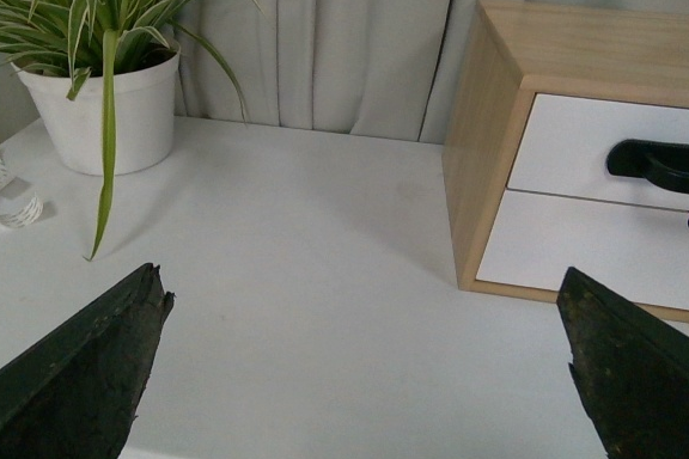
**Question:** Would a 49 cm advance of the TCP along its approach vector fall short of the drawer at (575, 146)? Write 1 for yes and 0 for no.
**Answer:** 0

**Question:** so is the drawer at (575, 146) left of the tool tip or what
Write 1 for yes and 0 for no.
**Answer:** 0

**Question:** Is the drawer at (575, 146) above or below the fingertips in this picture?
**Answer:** above

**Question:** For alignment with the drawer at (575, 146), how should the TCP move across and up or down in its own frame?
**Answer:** 18.5 cm to the right / 7.4 cm down

